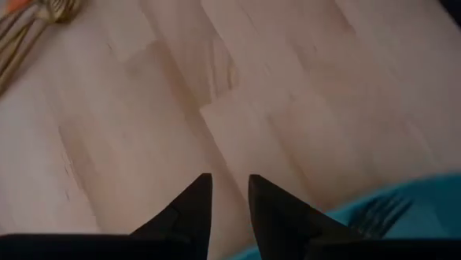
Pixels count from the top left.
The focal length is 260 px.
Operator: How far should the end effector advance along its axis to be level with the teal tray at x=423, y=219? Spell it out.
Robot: Fifty-four millimetres
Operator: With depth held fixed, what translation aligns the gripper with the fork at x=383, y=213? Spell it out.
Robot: Right: one hundred seventeen millimetres, down: fifty-five millimetres
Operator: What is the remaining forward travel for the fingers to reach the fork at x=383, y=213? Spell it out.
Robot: Sixty-one millimetres
